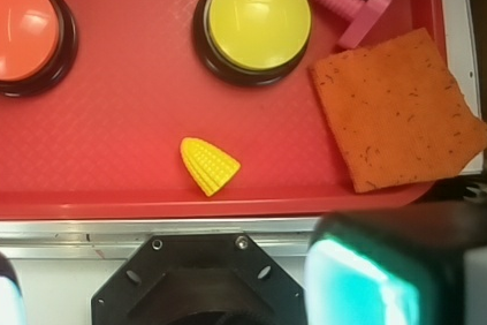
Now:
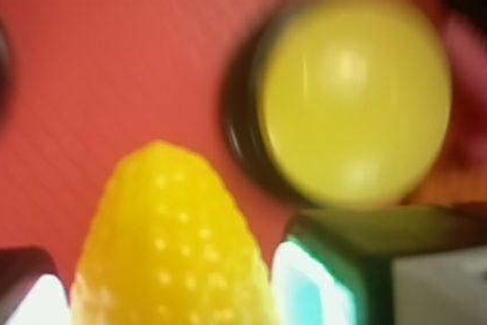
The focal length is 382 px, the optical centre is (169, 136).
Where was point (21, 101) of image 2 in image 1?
[88, 54]
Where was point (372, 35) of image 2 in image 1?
out of view
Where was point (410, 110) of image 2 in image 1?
[288, 19]
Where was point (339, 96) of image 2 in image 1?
[249, 17]
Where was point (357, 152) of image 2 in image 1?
[264, 44]
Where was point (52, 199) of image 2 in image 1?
[110, 105]
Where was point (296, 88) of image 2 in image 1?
[227, 16]
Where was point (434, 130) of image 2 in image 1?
[304, 28]
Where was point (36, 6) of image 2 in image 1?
[90, 3]
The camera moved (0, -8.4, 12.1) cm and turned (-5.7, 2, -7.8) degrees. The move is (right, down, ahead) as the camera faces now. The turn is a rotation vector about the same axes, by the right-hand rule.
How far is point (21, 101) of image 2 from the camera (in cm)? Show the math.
Match in image 1: (88, 54)
Lens distortion: small
Without the rotation = (88, 54) rotated by (5.7, -2, 7.8) degrees = (86, 1)
Disparity in y = 1 - 101 = -100 px
Pixels from centre = 1 - 136 = -135 px
Depth = (focal length · move down - pixels from centre · move ahead) / disparity = (382 · (-8.4) - (-135) · 12.1) / (-100) = (-3208.8 - (-1633.5)) / (-100) = -1575.3 / (-100) = 15.8 cm
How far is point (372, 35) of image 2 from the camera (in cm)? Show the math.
Match in image 1: out of view, so can't triangulate
Estimated depth ≈ 12.3 cm
